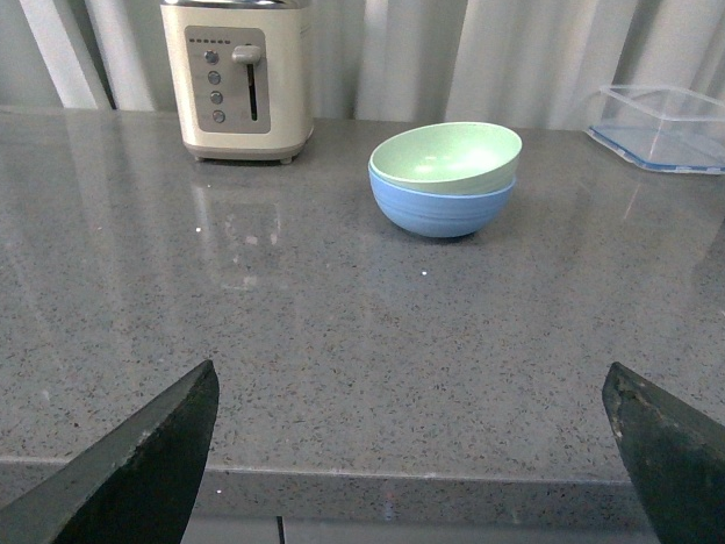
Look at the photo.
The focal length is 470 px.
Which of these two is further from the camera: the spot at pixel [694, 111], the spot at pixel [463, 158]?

The spot at pixel [694, 111]

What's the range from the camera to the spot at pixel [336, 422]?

245mm

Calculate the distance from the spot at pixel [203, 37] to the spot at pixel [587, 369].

481mm

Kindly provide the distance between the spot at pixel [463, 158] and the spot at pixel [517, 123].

384mm

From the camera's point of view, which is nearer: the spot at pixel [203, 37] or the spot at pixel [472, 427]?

The spot at pixel [472, 427]

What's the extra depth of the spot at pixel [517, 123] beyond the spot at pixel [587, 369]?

507mm

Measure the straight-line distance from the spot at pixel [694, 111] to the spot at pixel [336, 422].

796mm

